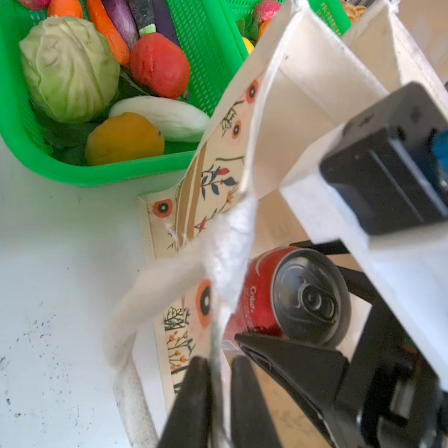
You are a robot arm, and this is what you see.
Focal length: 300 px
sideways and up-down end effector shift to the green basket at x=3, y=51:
left by 18.8 centimeters; up by 8.3 centimeters
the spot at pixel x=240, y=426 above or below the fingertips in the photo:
below
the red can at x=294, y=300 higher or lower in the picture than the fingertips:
higher
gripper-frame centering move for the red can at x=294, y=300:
right by 4.3 centimeters; down by 3.3 centimeters
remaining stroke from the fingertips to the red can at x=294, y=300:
6.6 centimeters
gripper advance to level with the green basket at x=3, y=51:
23.2 centimeters
